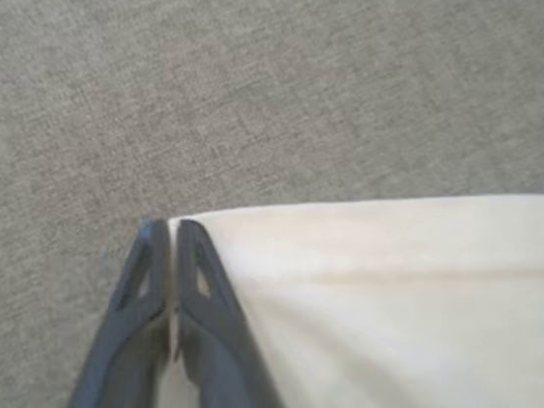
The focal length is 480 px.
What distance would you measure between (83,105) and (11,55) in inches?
0.69

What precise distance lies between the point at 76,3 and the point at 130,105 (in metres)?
0.03

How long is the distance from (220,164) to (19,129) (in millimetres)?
40

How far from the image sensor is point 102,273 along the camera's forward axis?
0.09 metres

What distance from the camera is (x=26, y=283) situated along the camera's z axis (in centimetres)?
8.0

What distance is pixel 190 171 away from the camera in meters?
0.09

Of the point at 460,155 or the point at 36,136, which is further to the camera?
the point at 460,155

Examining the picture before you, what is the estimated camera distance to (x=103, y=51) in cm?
9.2

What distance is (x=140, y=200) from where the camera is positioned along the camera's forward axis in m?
0.09

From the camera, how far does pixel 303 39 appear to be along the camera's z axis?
103 mm

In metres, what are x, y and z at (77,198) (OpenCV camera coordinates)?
(-0.036, -0.001, 0.086)

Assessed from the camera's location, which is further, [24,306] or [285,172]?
[285,172]

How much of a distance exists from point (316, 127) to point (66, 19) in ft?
0.18

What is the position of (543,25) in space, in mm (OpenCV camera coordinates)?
(60, -40, 118)

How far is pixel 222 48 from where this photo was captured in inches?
3.87

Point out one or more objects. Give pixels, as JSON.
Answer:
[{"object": "white sleeve", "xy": [477, 330]}]

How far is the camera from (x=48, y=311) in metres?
0.08
